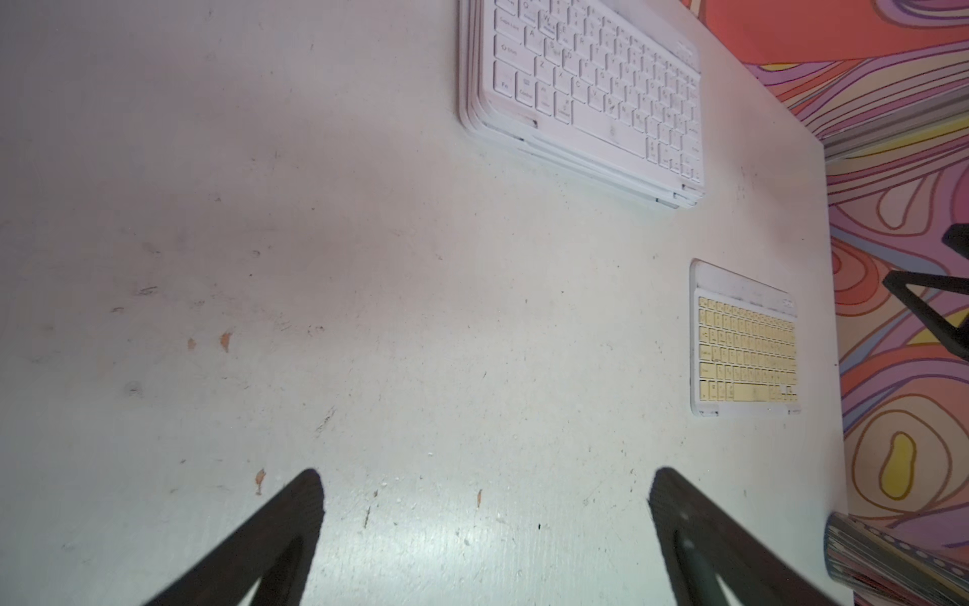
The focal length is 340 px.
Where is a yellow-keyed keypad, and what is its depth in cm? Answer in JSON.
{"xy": [744, 346], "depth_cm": 38.9}
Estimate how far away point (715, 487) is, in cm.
34.0
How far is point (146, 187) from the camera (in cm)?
14.7
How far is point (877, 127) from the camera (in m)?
0.563
